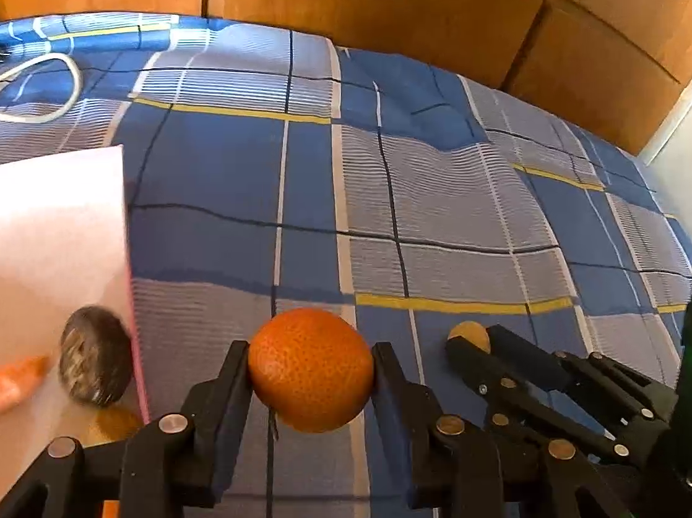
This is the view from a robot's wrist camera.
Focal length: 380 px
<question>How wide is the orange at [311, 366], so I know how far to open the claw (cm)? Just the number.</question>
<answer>3.8</answer>
